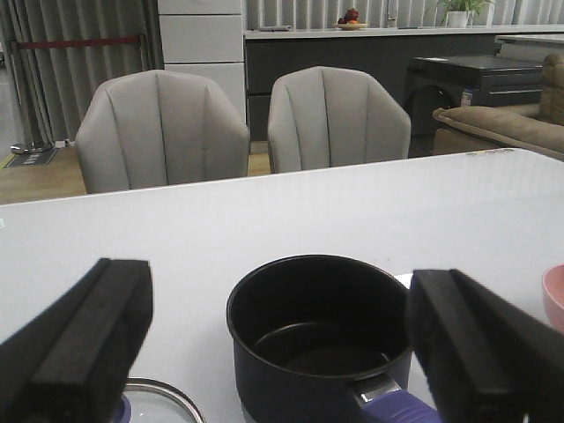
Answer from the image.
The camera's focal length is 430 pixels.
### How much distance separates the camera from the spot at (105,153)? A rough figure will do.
1.2 m

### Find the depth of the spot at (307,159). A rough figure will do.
1.4 m

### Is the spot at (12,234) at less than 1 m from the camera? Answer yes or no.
yes

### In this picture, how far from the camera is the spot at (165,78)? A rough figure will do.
1.3 m

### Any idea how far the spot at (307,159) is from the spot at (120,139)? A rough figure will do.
0.6 m

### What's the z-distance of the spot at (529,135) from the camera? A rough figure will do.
1.5 m

